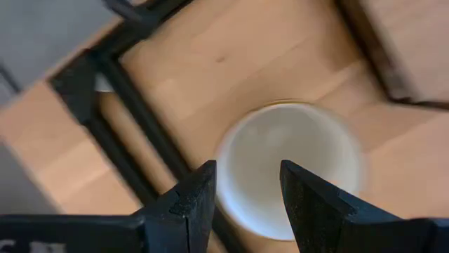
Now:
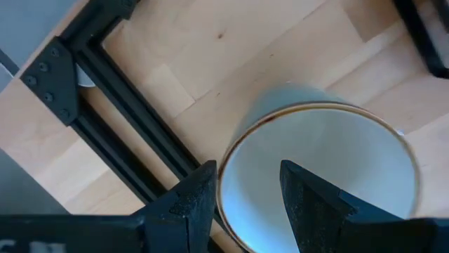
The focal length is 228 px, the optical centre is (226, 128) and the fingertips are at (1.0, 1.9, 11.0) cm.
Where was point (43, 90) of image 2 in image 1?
[65, 91]
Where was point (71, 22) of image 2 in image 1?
[100, 39]
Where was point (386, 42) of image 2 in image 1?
[351, 74]
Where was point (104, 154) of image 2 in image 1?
[108, 155]
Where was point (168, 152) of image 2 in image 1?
[167, 155]
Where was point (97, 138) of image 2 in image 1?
[105, 137]
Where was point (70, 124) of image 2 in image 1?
[82, 122]
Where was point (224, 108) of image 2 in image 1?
[219, 119]
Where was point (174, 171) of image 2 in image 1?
[170, 174]
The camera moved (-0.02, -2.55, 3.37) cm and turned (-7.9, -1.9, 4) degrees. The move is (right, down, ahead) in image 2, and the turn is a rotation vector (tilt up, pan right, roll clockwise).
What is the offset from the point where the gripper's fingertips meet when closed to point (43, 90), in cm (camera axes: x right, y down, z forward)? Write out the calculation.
Same point in image 1: (65, 91)
Lens distortion: small
Corrected for the turn = (65, 91) rotated by (7.9, 1.9, -4) degrees = (68, 70)
Shift in x = 68 - 43 = 25 px
Pixels from centre = 68 - 226 = -158 px
Depth = (focal length × move right - pixels from centre × move ahead) / shift = (228 × (-0.02) - (-158) × 3.37) / 25 = (-4.56 - (-532.46)) / 25 = 527.9 / 25 = 21.1 cm
Right of the camera ≈ -17.2 cm
Down from the camera ≈ -3.6 cm
Offset = (right, down, depth) - fingertips = (-17.2, -3.6, 21.1) - (1.0, 1.9, 11.0) = (-18.2, -5.5, 10.1) cm
If I closed now, would that point be between the fingertips? no
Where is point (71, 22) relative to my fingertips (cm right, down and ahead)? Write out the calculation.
Same point in image 1: (100, 39)
Lens distortion: small
Corrected for the turn = (100, 39) rotated by (7.9, 1.9, -4) degrees = (95, 12)
Shift in x = 95 - 71 = 24 px
Pixels from centre = 95 - 226 = -131 px
Depth = (focal length × move right - pixels from centre × move ahead) / shift = (228 × (-0.02) - (-131) × 3.37) / 24 = (-4.56 - (-441.47)) / 24 = 436.91 / 24 = 18.2 cm
Right of the camera ≈ -12.6 cm
Down from the camera ≈ -8.6 cm
Offset = (right, down, depth) - fingertips = (-12.6, -8.6, 18.2) - (1.0, 1.9, 11.0) = (-13.6, -10.5, 7.2) cm
If I closed now, would that point be between the fingertips? no
